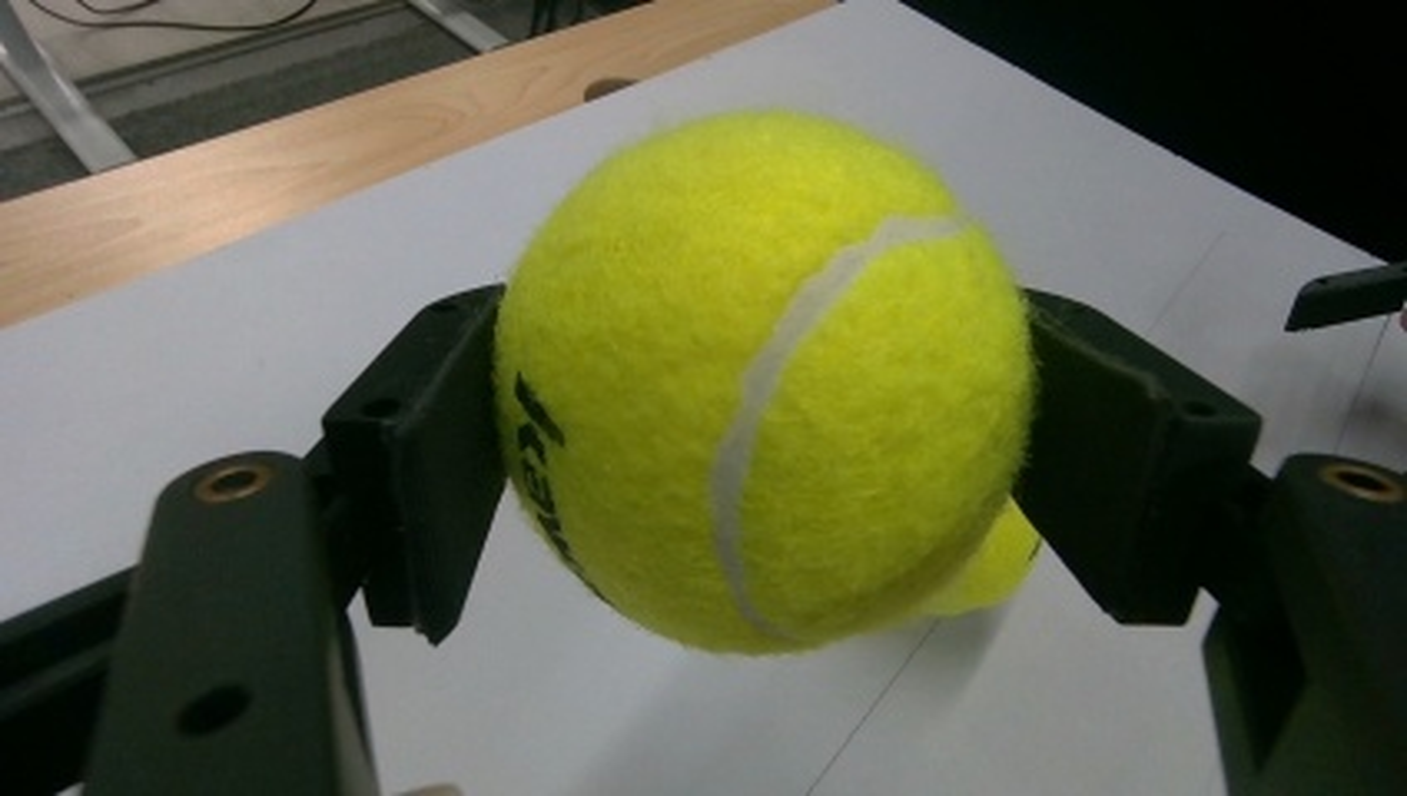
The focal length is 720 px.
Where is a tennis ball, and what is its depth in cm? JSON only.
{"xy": [764, 376], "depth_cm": 7.2}
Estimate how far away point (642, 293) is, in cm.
7.5
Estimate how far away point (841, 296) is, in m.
0.073
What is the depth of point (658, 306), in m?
0.074
